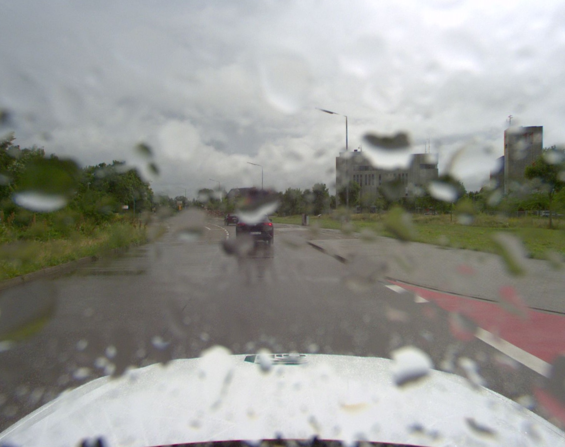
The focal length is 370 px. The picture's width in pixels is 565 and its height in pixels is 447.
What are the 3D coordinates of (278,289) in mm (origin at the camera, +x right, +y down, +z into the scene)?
(-89, 1258, 7291)

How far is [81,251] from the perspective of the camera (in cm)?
1251

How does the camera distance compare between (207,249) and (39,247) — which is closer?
(39,247)

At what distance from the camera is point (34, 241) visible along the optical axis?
14.2m

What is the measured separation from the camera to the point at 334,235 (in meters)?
21.0

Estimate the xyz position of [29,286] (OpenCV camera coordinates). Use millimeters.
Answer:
(-6223, 1513, 9010)

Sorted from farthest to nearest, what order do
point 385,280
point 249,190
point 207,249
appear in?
point 249,190, point 207,249, point 385,280

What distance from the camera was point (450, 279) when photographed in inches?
322

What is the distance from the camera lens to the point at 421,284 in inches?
310

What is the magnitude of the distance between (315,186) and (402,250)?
5994 cm

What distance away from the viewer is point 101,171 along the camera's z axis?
5812 cm

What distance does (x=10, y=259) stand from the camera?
8631mm

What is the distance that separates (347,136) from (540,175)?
14.3 meters

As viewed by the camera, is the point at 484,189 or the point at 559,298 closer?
the point at 559,298

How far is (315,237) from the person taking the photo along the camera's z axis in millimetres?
20398

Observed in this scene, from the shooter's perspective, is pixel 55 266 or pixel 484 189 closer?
pixel 55 266

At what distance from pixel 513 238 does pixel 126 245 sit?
1884 cm

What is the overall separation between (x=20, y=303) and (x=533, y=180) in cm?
3178

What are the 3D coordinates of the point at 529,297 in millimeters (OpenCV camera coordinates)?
(4109, 1219, 6427)

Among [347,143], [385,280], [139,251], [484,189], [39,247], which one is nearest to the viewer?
[385,280]

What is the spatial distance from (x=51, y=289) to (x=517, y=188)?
73514mm

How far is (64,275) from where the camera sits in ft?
35.9

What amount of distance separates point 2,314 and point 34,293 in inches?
51.9
